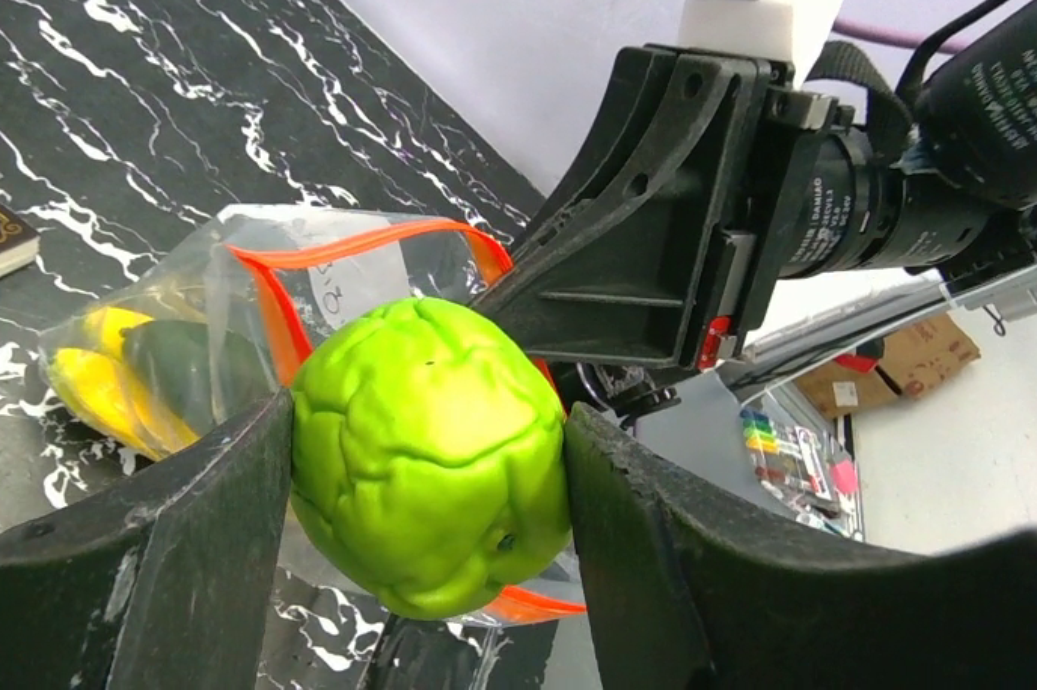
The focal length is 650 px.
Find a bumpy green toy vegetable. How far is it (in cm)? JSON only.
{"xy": [427, 442], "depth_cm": 12.1}
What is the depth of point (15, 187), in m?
0.390
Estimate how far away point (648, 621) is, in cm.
8.8
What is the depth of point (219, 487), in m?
0.099
